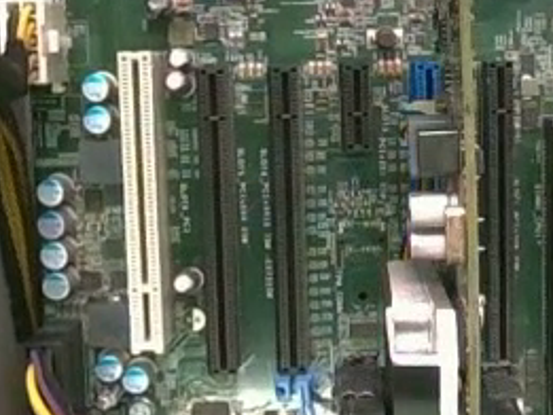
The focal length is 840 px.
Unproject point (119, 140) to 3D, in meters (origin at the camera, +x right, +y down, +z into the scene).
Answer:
(-0.044, -0.019, 0.244)

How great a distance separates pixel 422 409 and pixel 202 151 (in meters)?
0.13

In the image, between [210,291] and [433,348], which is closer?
[433,348]

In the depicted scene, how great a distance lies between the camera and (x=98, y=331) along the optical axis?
25.5cm

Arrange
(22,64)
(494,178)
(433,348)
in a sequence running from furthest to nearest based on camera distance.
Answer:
1. (494,178)
2. (22,64)
3. (433,348)

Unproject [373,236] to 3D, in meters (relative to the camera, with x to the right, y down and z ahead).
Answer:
(0.029, 0.008, 0.249)

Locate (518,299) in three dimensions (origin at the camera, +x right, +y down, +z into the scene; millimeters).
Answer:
(73, 28, 248)

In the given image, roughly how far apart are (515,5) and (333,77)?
5.8 cm

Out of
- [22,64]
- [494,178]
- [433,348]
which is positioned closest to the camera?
[433,348]

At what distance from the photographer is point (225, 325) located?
0.832 feet

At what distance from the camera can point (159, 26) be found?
24.5 centimetres

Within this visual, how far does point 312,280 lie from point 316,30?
0.07 meters

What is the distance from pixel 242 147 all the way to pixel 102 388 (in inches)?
3.28

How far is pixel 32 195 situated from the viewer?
25.2 centimetres

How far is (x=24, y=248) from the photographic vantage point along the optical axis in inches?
9.82

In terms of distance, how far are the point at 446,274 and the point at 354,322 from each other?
10.5cm

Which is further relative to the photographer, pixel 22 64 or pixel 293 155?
pixel 293 155

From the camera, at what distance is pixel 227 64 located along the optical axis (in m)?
0.24

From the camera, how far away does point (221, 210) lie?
0.25 meters

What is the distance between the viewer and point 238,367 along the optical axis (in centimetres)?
25.6

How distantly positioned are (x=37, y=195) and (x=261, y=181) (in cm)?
6.5

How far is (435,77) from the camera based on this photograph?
0.775 feet

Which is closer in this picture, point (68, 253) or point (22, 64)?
point (22, 64)
